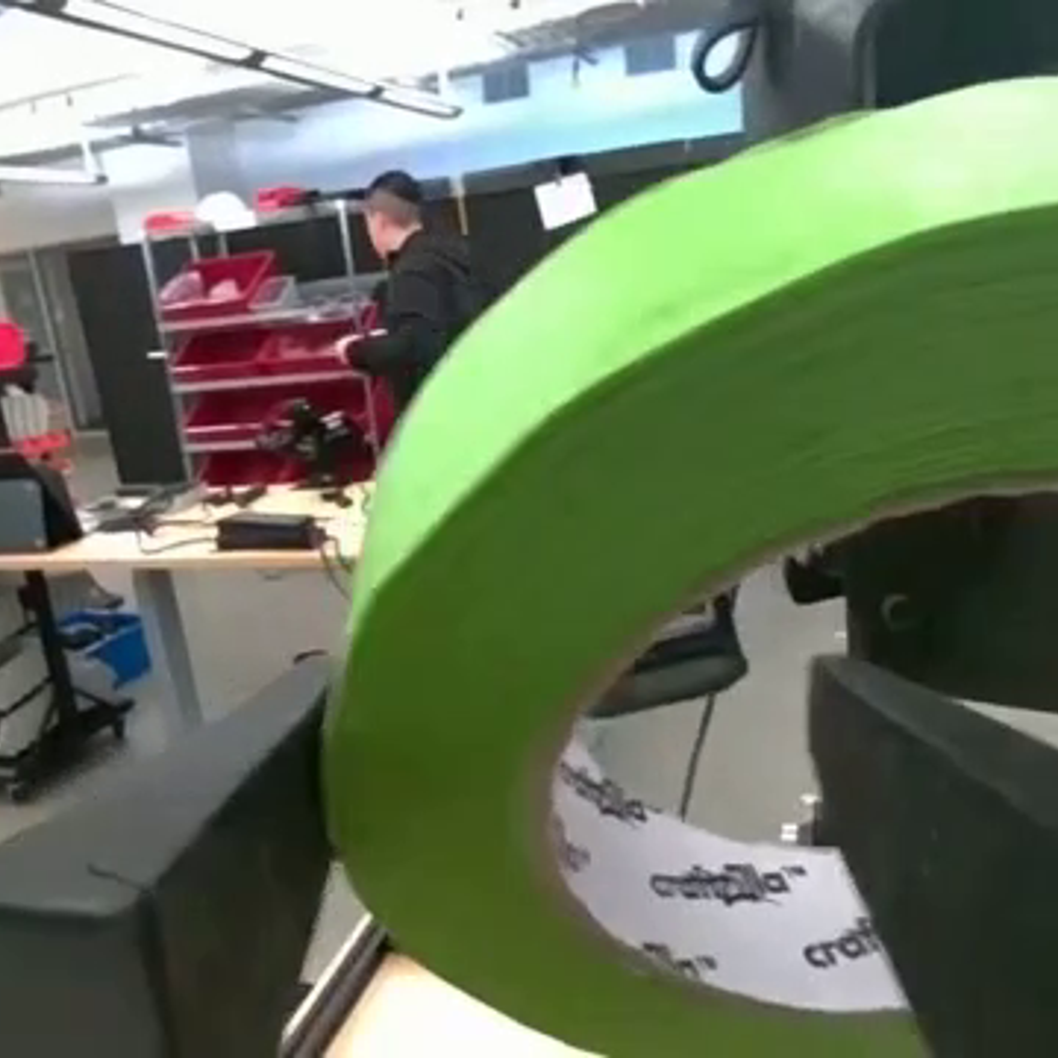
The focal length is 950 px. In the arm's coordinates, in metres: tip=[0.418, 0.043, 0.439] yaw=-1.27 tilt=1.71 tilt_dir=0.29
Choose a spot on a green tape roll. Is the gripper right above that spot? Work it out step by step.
Green tape roll: pixel (789, 412)
Spot straight below the gripper: (603, 894)
Offset right in the image ≈ 0.014 m
Offset up in the image ≈ -0.037 m, ignoring height (the point only appears above the landing spot because of the viewpoint)
Image right, in the arm's axes = (cos(yaw), sin(yaw)) = (cos(-1.27), sin(-1.27)) = (0.296, -0.955)
Image up, in the arm's axes = (-sin(yaw), cos(yaw)) = (0.955, 0.296)
Move = offset right × image right + offset up × image up = 0.014 × (0.296, -0.955) + (-0.037) × (0.955, 0.296) = (-0.031, -0.024) m
New position = tip + move = (0.418, 0.043) + (-0.031, -0.024) = (0.387, 0.019) m
Length of the move = √((-0.031)² + (-0.024)²) = 0.039 m
Lined up (within 0.02 m)? 0.039 ≥ 0.02, so no
